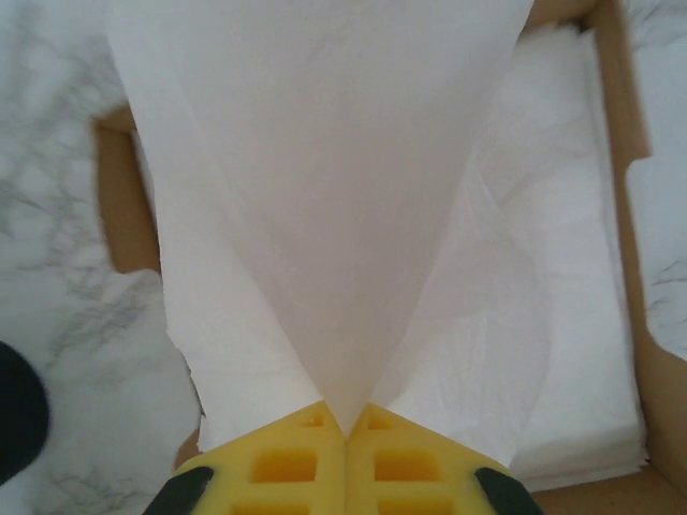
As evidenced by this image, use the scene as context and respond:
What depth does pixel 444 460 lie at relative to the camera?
2.61 inches

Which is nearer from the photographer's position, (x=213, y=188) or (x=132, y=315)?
(x=213, y=188)

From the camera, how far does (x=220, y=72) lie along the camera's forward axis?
4.61 inches

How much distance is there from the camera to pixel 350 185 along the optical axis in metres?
0.122

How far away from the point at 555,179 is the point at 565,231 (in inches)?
0.90

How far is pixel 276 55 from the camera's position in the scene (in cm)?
11.6

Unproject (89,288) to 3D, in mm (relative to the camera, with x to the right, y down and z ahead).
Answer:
(-141, 15, 233)

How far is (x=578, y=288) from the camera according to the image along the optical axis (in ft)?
0.608

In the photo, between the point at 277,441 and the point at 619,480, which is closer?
the point at 277,441

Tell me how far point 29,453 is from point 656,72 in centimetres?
38.1

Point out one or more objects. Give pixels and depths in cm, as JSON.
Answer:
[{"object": "napkin", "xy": [322, 160], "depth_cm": 12.2}]

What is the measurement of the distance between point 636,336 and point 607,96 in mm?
104

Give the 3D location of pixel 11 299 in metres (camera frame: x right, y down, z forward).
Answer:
(-0.189, 0.022, 0.238)

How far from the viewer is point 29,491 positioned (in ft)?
0.825

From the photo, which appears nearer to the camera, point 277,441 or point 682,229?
point 277,441

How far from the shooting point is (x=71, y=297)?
0.235 m

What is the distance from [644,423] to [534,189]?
0.117m

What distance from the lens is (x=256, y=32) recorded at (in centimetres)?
11.5
